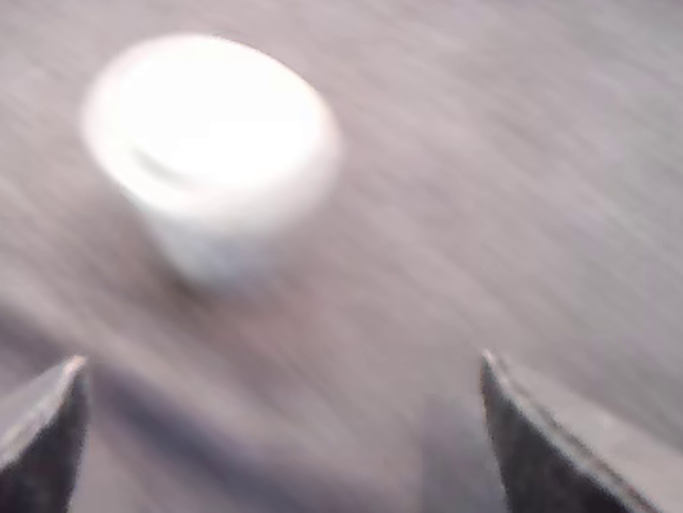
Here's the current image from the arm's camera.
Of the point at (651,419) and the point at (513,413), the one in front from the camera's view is the point at (513,413).
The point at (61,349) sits 17.3 centimetres from the camera.
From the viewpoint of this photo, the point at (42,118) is 20.6 centimetres away.
